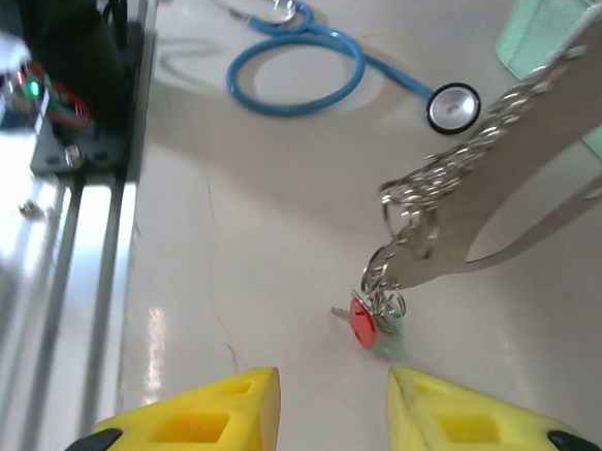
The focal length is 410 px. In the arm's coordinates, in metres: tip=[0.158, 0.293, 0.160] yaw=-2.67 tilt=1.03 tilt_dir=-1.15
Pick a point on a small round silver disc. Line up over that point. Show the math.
Small round silver disc: pixel (452, 107)
Where the gripper would land: (309, 448)
Error right in the picture ≈ 0.115 m
Error up in the picture ≈ 0.263 m
Picture right, in the arm's axes = (cos(yaw), sin(yaw)) = (cos(-2.67), sin(-2.67)) = (-0.891, -0.454)
Picture up, in the arm's axes = (-sin(yaw), cos(yaw)) = (0.454, -0.891)
Move = error right * picture right + error up * picture up = 0.115 * (-0.891, -0.454) + 0.263 * (0.454, -0.891) = (0.017, -0.287) m
Target = tip + move = (0.158, 0.293) + (0.017, -0.287) = (0.175, 0.006) m
Distance to move = sqrt(0.017^2 + (-0.287)^2) = 0.288 m
Lined up to begin with (within 0.02 m)? 0.288 >= 0.02, so no
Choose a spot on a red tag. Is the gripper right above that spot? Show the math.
Red tag: pixel (361, 320)
Where the gripper would land: (309, 448)
Error right in the picture ≈ 0.029 m
Error up in the picture ≈ 0.067 m
Picture right, in the arm's axes = (cos(yaw), sin(yaw)) = (cos(-2.67), sin(-2.67)) = (-0.891, -0.454)
Picture up, in the arm's axes = (-sin(yaw), cos(yaw)) = (0.454, -0.891)
Move = error right * picture right + error up * picture up = 0.029 * (-0.891, -0.454) + 0.067 * (0.454, -0.891) = (0.005, -0.073) m
Target = tip + move = (0.158, 0.293) + (0.005, -0.073) = (0.163, 0.220) m
Distance to move = sqrt(0.005^2 + (-0.073)^2) = 0.073 m
Lined up (within 0.02 m)? 0.073 >= 0.02, so no
